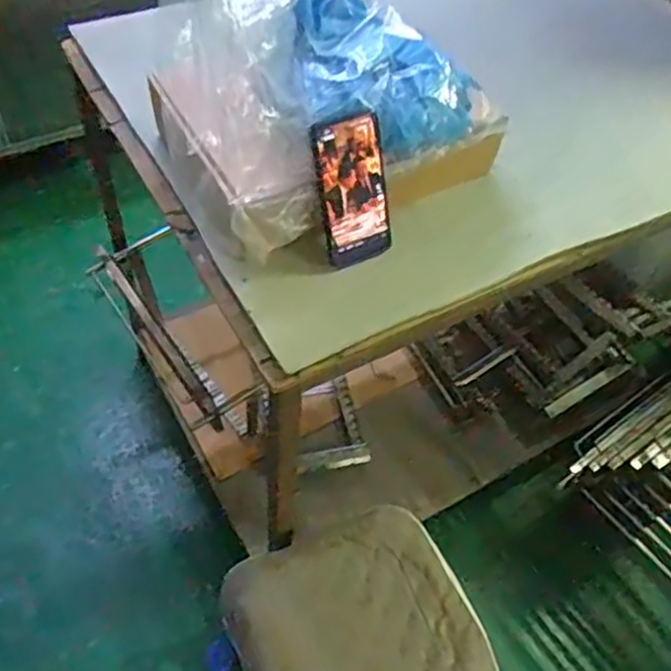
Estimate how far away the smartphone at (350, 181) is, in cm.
76.0
